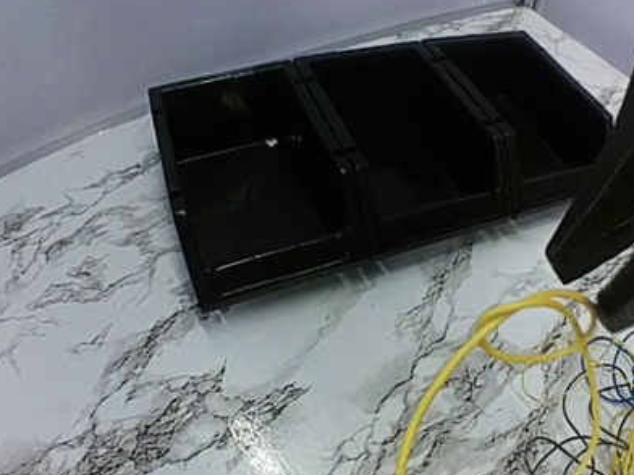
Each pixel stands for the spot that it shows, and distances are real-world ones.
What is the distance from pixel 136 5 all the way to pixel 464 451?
459 millimetres

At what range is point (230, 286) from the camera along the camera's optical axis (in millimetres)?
350

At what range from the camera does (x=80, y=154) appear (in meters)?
0.478

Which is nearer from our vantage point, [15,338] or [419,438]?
[419,438]

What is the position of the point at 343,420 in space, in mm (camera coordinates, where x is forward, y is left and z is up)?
(330, -15, -115)

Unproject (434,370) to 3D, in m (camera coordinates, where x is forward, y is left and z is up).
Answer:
(0.353, -0.078, -0.090)

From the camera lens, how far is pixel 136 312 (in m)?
0.377

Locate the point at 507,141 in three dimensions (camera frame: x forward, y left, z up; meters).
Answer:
(0.387, -0.141, 0.073)

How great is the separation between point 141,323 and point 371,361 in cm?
16.3

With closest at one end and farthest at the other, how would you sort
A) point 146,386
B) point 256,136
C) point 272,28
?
1. point 146,386
2. point 256,136
3. point 272,28

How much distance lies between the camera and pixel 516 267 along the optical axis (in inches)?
16.03

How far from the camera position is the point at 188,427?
325 millimetres

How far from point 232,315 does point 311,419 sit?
93 mm

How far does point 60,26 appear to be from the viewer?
43.2cm

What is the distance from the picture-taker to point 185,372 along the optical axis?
0.349 metres

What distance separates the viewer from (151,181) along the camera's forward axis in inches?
17.98

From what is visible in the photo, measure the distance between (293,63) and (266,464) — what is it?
305 mm

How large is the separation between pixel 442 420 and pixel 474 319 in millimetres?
83

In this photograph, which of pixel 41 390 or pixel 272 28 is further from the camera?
pixel 272 28

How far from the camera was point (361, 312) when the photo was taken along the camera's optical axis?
1.247 ft

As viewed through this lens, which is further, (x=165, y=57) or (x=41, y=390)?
(x=165, y=57)

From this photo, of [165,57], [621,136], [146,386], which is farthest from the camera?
[165,57]

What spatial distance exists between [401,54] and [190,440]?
13.95 inches
